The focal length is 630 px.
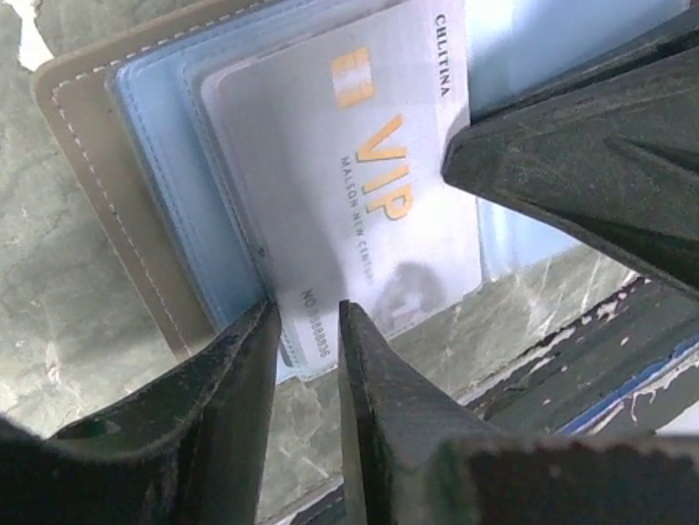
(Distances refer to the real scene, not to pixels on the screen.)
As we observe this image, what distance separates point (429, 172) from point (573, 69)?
0.142ft

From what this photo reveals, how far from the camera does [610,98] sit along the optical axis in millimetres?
123

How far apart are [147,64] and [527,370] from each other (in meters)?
0.178

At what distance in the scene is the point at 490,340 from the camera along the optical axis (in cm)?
21.4

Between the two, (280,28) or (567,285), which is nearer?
(280,28)

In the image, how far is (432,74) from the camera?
131 millimetres

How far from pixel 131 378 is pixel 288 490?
0.251ft

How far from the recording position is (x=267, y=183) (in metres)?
0.126

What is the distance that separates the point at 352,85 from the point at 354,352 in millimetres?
52

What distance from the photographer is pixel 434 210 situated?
0.153m

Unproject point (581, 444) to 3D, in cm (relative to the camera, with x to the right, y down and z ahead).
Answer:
(1.3, 1.0, 3.5)

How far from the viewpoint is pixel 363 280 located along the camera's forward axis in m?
0.154

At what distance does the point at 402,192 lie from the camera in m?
0.145

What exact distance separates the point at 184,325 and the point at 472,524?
121mm

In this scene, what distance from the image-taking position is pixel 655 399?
291mm

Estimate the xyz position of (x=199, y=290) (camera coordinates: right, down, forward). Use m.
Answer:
(-0.033, 0.006, 0.137)

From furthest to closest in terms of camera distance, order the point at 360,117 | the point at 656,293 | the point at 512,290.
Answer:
the point at 656,293, the point at 512,290, the point at 360,117

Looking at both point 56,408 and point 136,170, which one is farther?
point 56,408

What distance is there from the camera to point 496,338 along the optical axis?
215 mm

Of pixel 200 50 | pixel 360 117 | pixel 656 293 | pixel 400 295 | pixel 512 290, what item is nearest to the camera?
pixel 200 50

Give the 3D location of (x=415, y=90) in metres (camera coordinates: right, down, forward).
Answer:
(0.014, -0.036, 0.131)

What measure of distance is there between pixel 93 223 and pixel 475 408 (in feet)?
0.509

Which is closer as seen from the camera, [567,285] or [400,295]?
[400,295]
